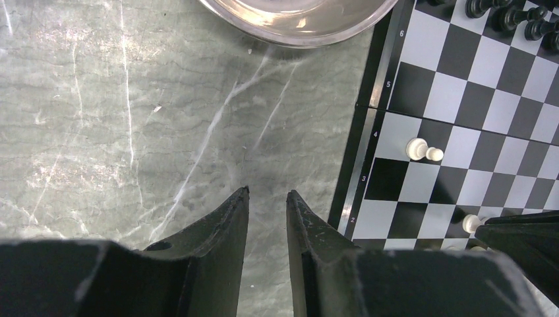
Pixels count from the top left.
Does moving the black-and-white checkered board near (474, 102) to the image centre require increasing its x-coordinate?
no
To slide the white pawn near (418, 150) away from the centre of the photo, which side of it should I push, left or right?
left
